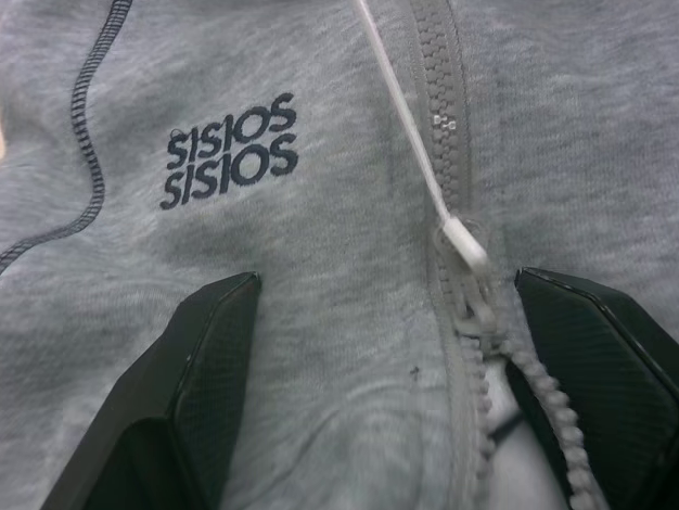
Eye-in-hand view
camera-to-pixel [31, 213] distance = 114mm
depth reading for the chest logo = 114mm
zipper slider position in the image = [471, 303]
depth at pixel [631, 394] = 64mm
